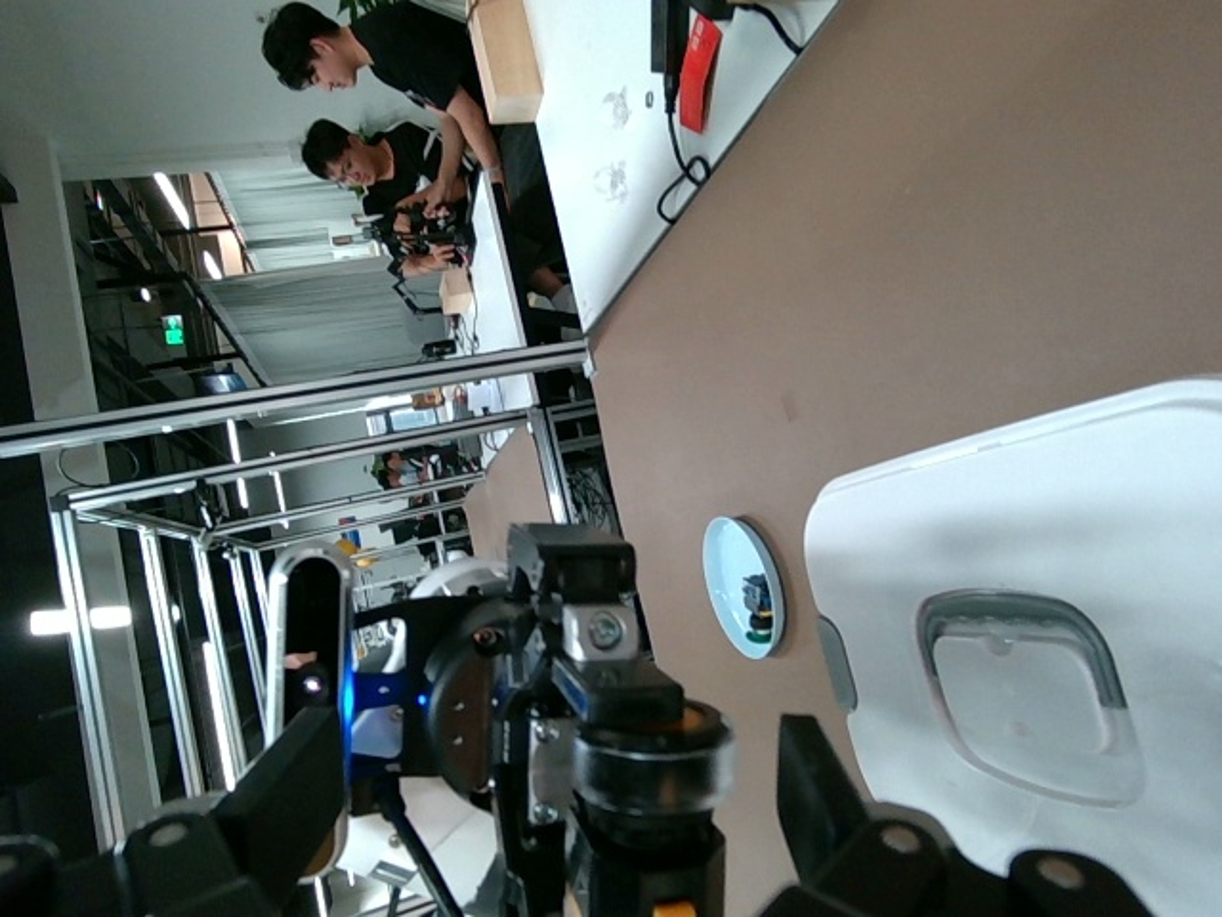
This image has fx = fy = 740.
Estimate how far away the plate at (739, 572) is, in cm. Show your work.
True size ~ 18.1 cm
Opposite edges: (721, 518), (767, 654)
Size in the image = sqrt((767 - 721)**2 + (654 - 518)**2) = 144 px
Depth = focal length * true size / size in the image = 740 * 18.1 / 144 = 93.0 cm
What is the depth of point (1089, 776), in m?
0.310
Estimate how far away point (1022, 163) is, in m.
0.468
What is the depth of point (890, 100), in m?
0.568
